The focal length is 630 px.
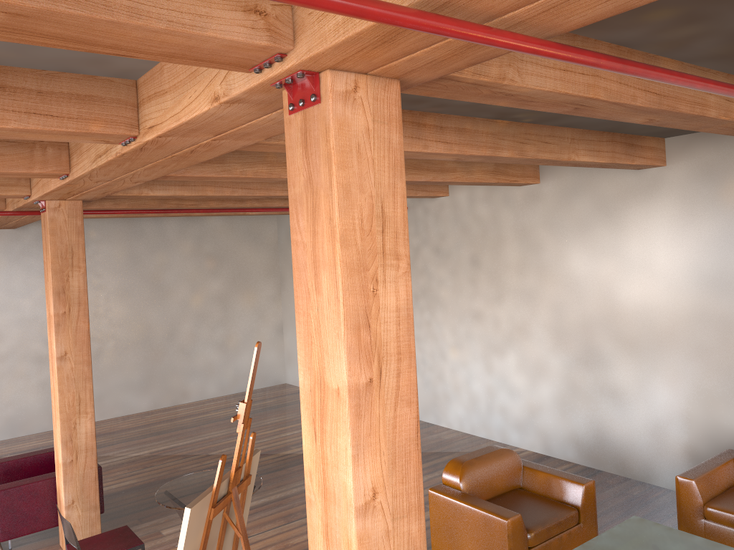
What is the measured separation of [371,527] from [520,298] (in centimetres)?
582

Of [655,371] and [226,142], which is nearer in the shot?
[226,142]

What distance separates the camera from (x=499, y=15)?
5.18ft

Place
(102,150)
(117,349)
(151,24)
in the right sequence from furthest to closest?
(117,349)
(102,150)
(151,24)

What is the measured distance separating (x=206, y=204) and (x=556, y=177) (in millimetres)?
4195

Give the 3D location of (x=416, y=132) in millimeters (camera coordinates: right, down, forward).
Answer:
(320, -735, 4134)

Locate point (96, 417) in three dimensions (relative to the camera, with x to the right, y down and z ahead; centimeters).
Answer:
(-428, 272, 1005)

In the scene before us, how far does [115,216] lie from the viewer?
8648mm

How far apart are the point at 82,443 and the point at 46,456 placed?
1.29 metres

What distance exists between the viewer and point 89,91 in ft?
9.61

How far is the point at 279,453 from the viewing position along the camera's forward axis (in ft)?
26.0

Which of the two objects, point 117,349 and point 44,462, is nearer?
point 44,462

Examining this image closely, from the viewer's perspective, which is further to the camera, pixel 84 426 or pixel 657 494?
pixel 657 494

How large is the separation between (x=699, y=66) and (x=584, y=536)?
357cm

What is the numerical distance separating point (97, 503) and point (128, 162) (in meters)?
3.56

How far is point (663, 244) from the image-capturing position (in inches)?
240

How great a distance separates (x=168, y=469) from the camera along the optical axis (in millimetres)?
7577

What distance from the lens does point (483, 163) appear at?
21.8ft

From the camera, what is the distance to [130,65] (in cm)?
282

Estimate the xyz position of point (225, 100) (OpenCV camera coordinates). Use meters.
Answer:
(-0.51, -0.53, 2.30)

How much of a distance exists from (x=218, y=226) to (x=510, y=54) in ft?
31.2

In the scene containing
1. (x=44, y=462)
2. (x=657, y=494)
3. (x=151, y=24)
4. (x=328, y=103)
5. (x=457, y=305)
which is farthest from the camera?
(x=457, y=305)

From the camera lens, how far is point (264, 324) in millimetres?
11889
